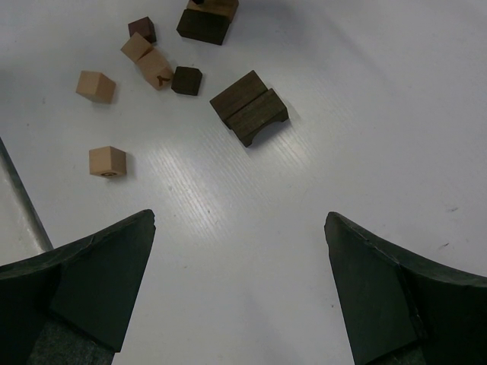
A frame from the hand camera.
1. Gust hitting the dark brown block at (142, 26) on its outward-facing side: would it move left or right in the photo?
right
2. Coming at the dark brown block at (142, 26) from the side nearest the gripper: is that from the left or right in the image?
right
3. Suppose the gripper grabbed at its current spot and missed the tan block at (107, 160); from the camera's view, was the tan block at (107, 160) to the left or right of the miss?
left
